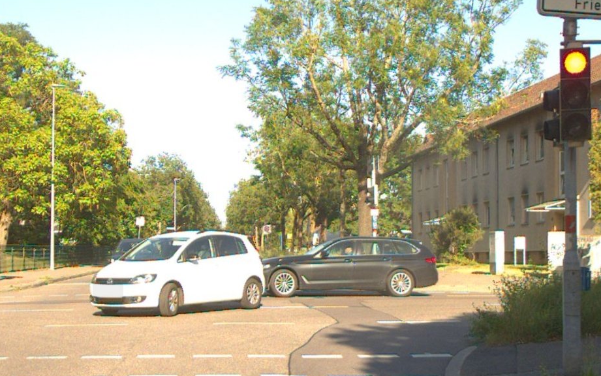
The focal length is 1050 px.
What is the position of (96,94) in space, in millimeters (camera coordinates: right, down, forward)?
(-11889, -5171, 61393)

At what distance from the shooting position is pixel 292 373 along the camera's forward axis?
1135cm

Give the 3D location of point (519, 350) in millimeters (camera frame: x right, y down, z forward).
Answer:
(2742, 1939, 13235)

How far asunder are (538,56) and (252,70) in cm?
1028

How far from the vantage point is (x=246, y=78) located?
39278 mm

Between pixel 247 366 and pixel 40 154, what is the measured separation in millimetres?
41032

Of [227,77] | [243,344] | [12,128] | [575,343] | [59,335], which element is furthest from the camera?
[12,128]

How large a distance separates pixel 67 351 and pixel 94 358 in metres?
1.05

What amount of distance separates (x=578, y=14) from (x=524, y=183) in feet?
140

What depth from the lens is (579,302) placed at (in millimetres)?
14263

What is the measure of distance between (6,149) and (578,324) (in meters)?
39.6

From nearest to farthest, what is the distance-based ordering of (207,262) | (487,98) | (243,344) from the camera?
(243,344) < (207,262) < (487,98)

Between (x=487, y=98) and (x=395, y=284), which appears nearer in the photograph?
(x=395, y=284)

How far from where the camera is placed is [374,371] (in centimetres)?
1183

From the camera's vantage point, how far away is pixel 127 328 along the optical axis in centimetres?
1733

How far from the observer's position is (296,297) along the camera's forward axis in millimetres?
26002

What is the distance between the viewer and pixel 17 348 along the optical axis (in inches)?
554

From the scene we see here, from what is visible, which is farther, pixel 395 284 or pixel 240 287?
pixel 395 284

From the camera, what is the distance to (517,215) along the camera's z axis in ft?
173

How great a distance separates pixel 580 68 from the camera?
5290cm

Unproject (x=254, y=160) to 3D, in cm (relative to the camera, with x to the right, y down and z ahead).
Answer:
(-321, -181, 7414)

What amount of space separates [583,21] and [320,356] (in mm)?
4923

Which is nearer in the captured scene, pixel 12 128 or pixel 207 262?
pixel 207 262
